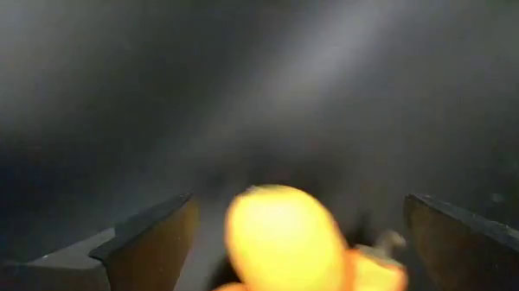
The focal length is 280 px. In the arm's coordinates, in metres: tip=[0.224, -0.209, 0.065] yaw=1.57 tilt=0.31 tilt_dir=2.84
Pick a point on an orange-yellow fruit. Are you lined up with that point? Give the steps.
Orange-yellow fruit: pixel (285, 241)
Going straight down, the gripper lands at: (290, 189)
Error right in the image ≈ -0.004 m
Error up in the image ≈ -0.024 m
Image right, in the arm's axes = (cos(yaw), sin(yaw)) = (cos(1.57), sin(1.57)) = (0.001, 1.000)
Image up, in the arm's axes = (-sin(yaw), cos(yaw)) = (-1.000, 0.001)
Move = error right × image right + error up × image up = -0.004 × (0.001, 1.000) + (-0.024) × (-1.000, 0.001) = (0.024, -0.004) m
Goal = tip + move = (0.224, -0.209) + (0.024, -0.004) = (0.248, -0.213) m
Distance to move = √(0.024² + (-0.004)²) = 0.024 m
Lined up (within 0.02 m)? 0.024 ≥ 0.02, so no
